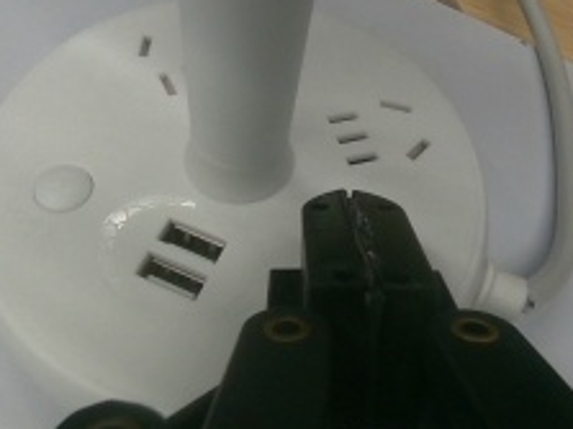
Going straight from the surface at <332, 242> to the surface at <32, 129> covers 8.0 cm.
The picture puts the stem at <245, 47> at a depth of 8.9 cm.
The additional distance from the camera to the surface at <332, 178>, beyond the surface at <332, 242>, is 4.0 cm.
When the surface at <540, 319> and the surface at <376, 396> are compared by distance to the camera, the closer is the surface at <376, 396>.
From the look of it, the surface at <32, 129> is 12.7 cm from the camera.
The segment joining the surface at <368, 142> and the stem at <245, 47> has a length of 5.4 cm.
